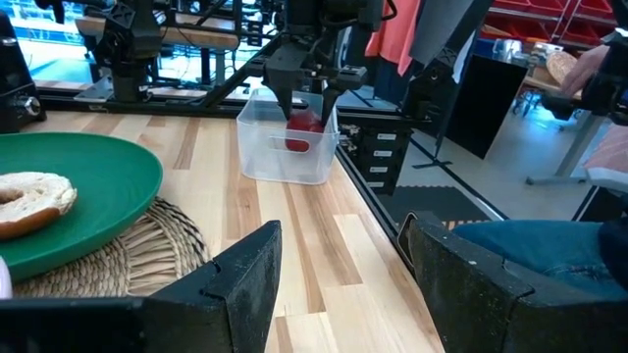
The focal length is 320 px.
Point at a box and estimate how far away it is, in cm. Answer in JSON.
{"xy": [271, 163], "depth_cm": 43.6}
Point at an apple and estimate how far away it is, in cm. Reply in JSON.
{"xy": [304, 122], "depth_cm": 52.2}
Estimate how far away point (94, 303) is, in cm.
3.5
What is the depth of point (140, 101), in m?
0.605
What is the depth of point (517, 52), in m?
2.925
